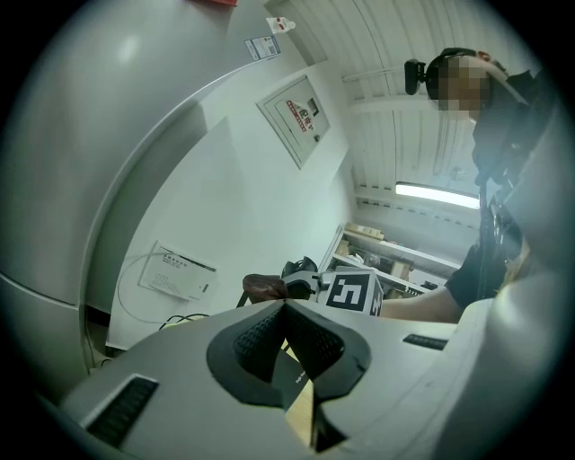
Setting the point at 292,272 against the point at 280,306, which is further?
the point at 292,272

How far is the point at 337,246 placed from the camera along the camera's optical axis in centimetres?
200.7

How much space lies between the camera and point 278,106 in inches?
23.83

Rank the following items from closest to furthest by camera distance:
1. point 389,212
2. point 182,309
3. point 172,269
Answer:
1. point 172,269
2. point 182,309
3. point 389,212

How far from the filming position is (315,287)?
22.0 centimetres

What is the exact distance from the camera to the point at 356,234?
1.907 m

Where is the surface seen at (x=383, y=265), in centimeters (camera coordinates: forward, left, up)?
(192.6, -160.4, -58.9)

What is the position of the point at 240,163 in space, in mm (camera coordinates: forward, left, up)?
(581, 214, 310)

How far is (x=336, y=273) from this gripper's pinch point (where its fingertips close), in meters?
0.108

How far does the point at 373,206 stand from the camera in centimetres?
255.9

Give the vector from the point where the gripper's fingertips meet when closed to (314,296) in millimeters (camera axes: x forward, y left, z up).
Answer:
(99, -40, -56)

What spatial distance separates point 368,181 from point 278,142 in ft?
7.000

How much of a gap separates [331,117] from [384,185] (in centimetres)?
170.9

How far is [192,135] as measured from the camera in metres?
0.475

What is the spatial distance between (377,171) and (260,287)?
2457 millimetres

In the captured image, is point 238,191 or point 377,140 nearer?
point 238,191

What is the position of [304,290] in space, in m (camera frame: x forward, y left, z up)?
(0.244, -0.034, -0.116)

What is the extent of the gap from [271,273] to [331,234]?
1.355 metres

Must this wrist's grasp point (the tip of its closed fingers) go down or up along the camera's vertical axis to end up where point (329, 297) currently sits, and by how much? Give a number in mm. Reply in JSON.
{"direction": "down", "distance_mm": 37}

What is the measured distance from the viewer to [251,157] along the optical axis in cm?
60.7

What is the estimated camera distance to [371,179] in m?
2.060

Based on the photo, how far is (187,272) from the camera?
1.676 feet

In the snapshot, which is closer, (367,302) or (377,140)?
(367,302)

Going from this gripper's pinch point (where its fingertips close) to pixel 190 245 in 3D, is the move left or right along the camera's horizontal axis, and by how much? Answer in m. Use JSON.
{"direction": "left", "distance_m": 0.427}

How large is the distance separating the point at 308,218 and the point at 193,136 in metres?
0.921

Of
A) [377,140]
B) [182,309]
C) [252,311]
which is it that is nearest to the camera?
[252,311]

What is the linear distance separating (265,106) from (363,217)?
266.8 centimetres
